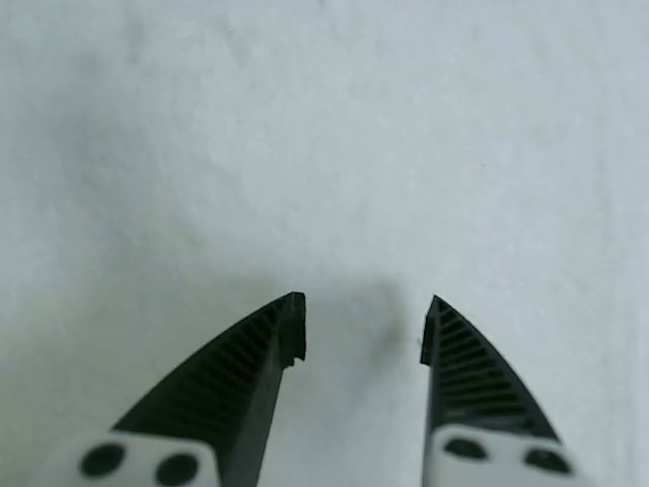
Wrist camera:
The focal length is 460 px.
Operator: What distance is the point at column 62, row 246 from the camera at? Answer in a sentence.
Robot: It's 0.147m away.
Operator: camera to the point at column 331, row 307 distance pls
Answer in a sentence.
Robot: It's about 0.142m away.
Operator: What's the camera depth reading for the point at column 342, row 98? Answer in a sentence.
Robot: It's 0.149m away.
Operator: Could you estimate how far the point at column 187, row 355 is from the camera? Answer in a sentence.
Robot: Its depth is about 0.143m.
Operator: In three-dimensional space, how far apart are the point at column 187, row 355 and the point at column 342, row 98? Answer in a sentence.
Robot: That's roughly 0.096m.
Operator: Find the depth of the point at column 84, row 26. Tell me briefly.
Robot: About 0.155m.
